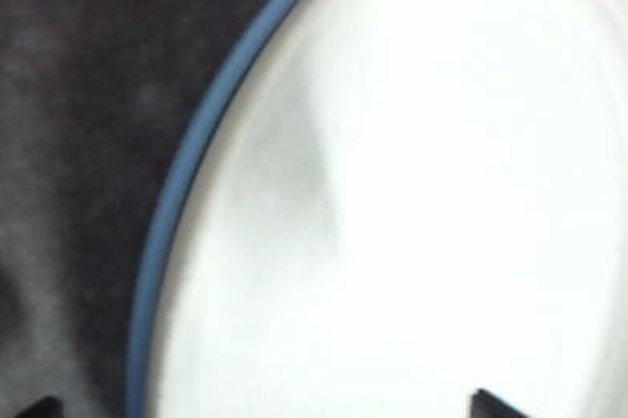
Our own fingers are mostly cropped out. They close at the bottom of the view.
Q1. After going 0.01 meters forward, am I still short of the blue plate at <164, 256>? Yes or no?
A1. Yes

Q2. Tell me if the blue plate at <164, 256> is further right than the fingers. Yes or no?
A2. No

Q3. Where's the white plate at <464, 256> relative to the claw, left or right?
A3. Right

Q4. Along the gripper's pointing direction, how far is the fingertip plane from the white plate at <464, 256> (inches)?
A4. 2.7 inches

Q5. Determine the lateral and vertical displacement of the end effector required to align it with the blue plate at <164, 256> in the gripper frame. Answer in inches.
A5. 0.8 inches to the left; 0.8 inches up

